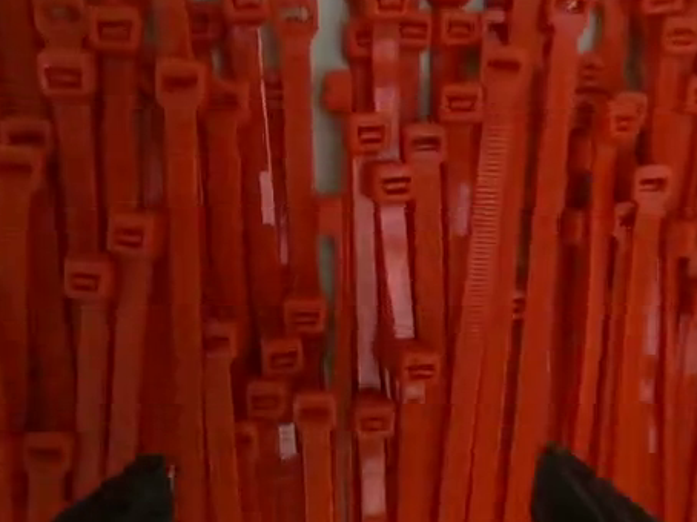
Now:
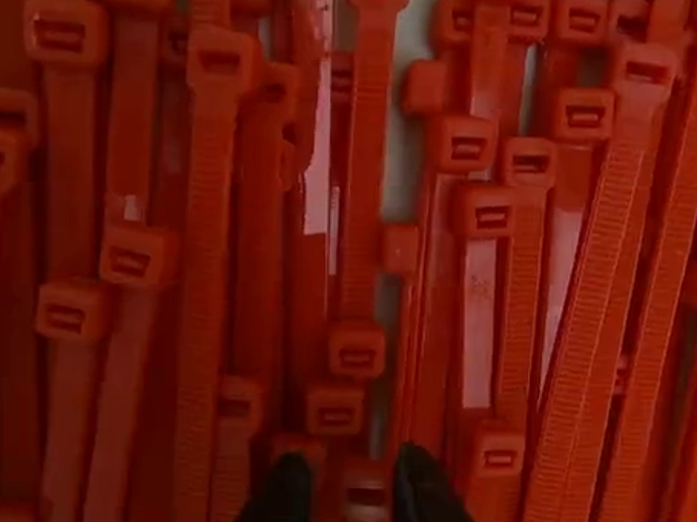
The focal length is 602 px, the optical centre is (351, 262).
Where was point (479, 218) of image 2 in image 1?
[386, 188]
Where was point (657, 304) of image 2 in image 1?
[540, 245]
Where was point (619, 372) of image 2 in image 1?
[516, 302]
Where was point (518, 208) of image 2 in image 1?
[417, 177]
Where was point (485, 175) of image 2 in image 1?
[393, 153]
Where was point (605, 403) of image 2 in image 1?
[505, 324]
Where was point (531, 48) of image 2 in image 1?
[425, 52]
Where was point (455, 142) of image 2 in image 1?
[360, 131]
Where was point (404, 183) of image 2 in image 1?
[332, 165]
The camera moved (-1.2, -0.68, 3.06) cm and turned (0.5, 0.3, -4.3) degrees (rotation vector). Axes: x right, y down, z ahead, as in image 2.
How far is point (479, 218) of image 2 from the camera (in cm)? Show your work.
Same point in image 1: (386, 188)
Lens distortion: small
Corrected for the turn = (386, 188) rotated by (-0.5, -0.3, 4.3) degrees = (388, 196)
Shift in x = 388 - 479 = -91 px
Pixels from centre = 388 - 351 = 37 px
Depth = (focal length * move right - pixels from centre * move ahead) / shift = (602 * (-1.2) - 37 * 3.06) / (-91) = (-722.4 - 113.22) / (-91) = -835.62 / (-91) = 9.2 cm
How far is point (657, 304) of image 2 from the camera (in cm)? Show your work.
Same point in image 1: (540, 245)
Lens distortion: small
Corrected for the turn = (540, 245) rotated by (-0.5, -0.3, 4.3) degrees = (537, 264)
Shift in x = 537 - 657 = -120 px
Pixels from centre = 537 - 351 = 186 px
Depth = (focal length * move right - pixels from centre * move ahead) / shift = (602 * (-1.2) - 186 * 3.06) / (-120) = (-722.4 - 569.16) / (-120) = -1291.56 / (-120) = 10.8 cm
